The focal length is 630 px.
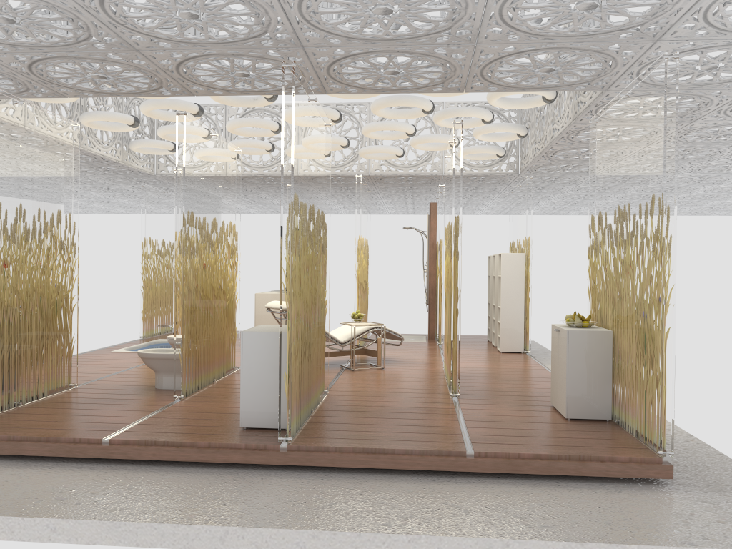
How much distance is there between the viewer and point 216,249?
6.59 m

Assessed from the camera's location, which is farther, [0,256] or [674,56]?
[0,256]

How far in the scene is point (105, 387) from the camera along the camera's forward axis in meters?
6.28

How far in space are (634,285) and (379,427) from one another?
215 cm

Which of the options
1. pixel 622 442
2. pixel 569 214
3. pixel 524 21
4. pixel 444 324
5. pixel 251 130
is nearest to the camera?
pixel 524 21

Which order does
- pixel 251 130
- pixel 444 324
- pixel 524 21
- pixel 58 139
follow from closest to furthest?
pixel 524 21 → pixel 58 139 → pixel 444 324 → pixel 251 130

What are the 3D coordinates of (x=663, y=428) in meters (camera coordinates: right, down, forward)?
(1.94, 1.01, 4.15)

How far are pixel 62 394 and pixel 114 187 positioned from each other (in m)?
7.57

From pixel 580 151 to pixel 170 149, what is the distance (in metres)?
5.94

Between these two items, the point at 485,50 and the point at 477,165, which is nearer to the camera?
the point at 485,50

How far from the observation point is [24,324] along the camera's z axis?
5421 mm

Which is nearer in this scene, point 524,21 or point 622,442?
point 524,21

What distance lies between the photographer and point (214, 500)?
145 inches

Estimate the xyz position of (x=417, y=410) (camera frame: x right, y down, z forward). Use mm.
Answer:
(435, 1160, 5399)

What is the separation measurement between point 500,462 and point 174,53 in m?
4.56

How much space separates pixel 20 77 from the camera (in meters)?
5.37

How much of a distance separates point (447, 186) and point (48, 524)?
204 inches

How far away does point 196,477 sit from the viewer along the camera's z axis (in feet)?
13.5

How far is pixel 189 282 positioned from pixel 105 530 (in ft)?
9.17

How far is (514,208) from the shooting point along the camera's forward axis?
10.5 meters

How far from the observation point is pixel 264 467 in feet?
14.2

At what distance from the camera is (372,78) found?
5.73 meters

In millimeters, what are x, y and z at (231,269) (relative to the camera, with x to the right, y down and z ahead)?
(-1513, -52, 7158)
